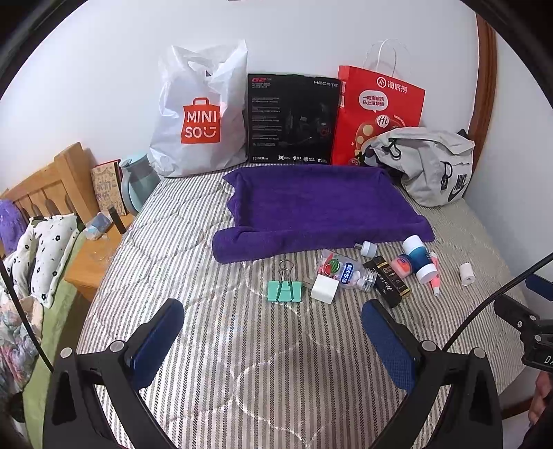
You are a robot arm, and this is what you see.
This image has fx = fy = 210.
Prompt: What is the depth value of the spot at pixel x=214, y=362? Report lengths in centimeters. No need to be exact. Format: JSON
Response: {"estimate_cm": 20}

Prompt: Now find how far the spot at pixel x=214, y=362 is from the spot at pixel x=272, y=156. Report lengths in centimeters. No need to be exact. Format: JSON
Response: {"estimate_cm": 46}

Prompt: I'm trying to tell which is farther from the camera, the spot at pixel x=342, y=161 or the spot at pixel x=305, y=321. Format: JSON
Response: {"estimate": "spot at pixel x=342, y=161"}

Prompt: Checking: how far is the spot at pixel x=398, y=302 from my camera right now? Report lengths in centimeters. No need to be exact. Format: JSON
Response: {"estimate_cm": 24}

Prompt: is the spot at pixel x=294, y=384 further away than 30 cm from cam
Format: JSON
Response: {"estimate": false}

Prompt: What's the distance between the spot at pixel x=284, y=345 and the spot at pixel x=398, y=302? Report lengths in centimeters. No need to be exact. Format: JSON
Response: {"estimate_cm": 16}

Prompt: Which one is less deep in the scene, the spot at pixel x=284, y=345 or the spot at pixel x=272, y=156? Format: JSON
Response: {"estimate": "spot at pixel x=284, y=345"}

Prompt: What's the distance between the spot at pixel x=342, y=161 and the spot at pixel x=294, y=384? Report lengths in centimeters. No need to be exact. Format: JSON
Response: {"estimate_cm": 49}

